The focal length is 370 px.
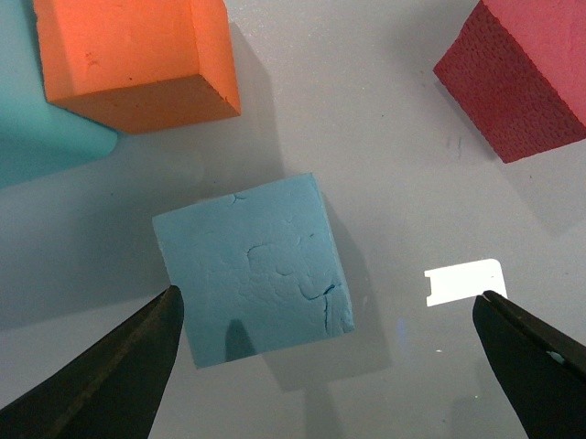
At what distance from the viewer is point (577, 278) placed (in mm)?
173

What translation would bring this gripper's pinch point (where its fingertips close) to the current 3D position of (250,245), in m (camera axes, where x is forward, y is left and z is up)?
(0.024, 0.023, 0.014)

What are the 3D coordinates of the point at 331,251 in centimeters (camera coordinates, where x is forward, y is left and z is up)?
(12.4, -1.3, -0.9)

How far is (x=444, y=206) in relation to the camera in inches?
7.05

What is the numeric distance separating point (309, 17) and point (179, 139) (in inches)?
3.59

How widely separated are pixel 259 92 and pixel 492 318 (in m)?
0.148

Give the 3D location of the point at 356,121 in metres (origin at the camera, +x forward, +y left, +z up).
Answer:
(0.183, -0.032, 0.052)

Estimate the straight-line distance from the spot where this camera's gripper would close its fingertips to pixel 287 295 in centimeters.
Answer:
2.5

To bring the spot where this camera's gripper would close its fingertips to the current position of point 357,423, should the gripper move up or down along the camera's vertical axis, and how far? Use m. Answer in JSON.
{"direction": "down", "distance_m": 0.079}

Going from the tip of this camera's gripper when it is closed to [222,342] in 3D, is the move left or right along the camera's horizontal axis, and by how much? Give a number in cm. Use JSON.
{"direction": "left", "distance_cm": 3.3}

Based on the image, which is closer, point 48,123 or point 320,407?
point 48,123

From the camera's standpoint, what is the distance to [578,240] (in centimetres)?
17.3

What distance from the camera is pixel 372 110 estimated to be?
182 millimetres

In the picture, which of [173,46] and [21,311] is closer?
[173,46]

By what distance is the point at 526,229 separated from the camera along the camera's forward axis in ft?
0.575

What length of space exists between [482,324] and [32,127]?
16.0 centimetres

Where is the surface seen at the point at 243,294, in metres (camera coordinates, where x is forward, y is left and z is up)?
(0.125, 0.017, -0.024)

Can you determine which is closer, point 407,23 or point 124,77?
point 124,77

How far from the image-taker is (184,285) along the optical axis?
0.127 meters

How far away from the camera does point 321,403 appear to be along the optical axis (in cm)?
18.4

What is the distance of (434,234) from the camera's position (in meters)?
0.179

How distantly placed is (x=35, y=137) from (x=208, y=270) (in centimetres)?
8.3

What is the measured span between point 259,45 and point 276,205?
0.106 metres

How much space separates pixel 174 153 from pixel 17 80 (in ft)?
0.253

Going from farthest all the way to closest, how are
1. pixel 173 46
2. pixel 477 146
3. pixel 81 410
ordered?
pixel 477 146, pixel 173 46, pixel 81 410

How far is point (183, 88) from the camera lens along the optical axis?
139 mm

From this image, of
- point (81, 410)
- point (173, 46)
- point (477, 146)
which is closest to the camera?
point (81, 410)
